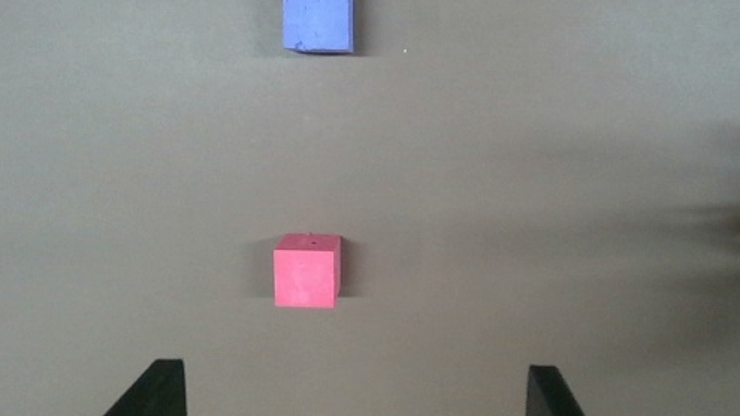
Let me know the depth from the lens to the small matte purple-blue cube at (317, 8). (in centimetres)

Approximately 53.1 centimetres

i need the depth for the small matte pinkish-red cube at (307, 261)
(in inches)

Approximately 22.5 inches

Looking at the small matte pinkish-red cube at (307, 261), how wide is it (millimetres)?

Approximately 65 millimetres

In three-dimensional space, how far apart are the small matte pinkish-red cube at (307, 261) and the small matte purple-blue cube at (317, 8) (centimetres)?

Approximately 24.1 centimetres

